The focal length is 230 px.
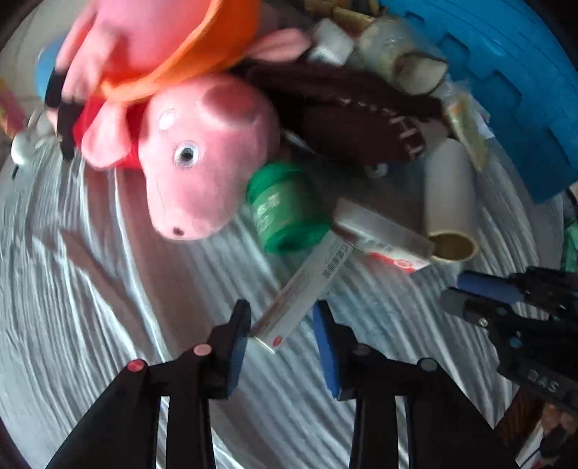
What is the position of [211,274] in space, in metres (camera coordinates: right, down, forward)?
(-0.050, 0.025, 0.140)

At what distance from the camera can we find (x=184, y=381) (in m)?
0.057

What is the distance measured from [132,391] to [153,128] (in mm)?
122

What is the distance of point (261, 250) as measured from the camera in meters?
0.149

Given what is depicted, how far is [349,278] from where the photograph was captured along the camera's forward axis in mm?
145

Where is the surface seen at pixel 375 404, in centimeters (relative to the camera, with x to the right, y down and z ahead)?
(2.6, 4.9, 4.9)

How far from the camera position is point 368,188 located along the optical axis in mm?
168

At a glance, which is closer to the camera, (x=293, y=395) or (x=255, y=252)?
(x=293, y=395)

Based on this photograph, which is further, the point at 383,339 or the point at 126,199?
the point at 126,199

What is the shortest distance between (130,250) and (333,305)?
15.0 centimetres

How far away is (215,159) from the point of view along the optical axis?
0.336ft

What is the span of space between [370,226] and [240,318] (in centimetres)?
7.7

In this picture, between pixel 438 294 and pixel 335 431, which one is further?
pixel 438 294

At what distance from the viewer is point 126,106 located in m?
0.094

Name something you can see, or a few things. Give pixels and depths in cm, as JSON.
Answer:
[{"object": "green jar", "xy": [283, 207], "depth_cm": 10.3}, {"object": "white box", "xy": [305, 290], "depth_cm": 10.9}]

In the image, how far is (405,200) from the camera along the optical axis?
0.547 feet

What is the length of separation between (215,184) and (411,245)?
10.5cm

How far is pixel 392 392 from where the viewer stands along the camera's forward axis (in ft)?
0.172
